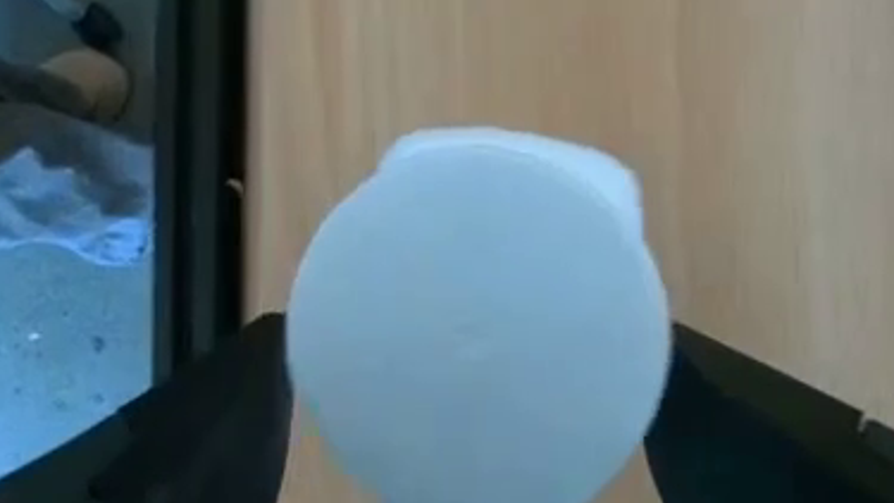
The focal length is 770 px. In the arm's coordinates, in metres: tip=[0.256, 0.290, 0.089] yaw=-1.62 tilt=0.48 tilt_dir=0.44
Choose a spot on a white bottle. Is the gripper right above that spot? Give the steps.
White bottle: pixel (480, 349)
Where the gripper would land: (466, 342)
Offset right in the picture ≈ 0.006 m
Offset up in the picture ≈ 0.004 m
Picture right, in the arm's axes = (cos(yaw), sin(yaw)) = (cos(-1.62), sin(-1.62)) = (-0.049, -0.999)
Picture up, in the arm's axes = (-sin(yaw), cos(yaw)) = (0.999, -0.049)
Move = offset right · picture right + offset up · picture up = 0.006 · (-0.049, -0.999) + 0.004 · (0.999, -0.049) = (0.004, -0.006) m
Target = tip + move = (0.256, 0.290) + (0.004, -0.006) = (0.260, 0.284) m
Distance to move = √(0.004² + (-0.006)²) = 0.007 m
Lined up (within 0.02 m)? 0.007 < 0.02, so yes
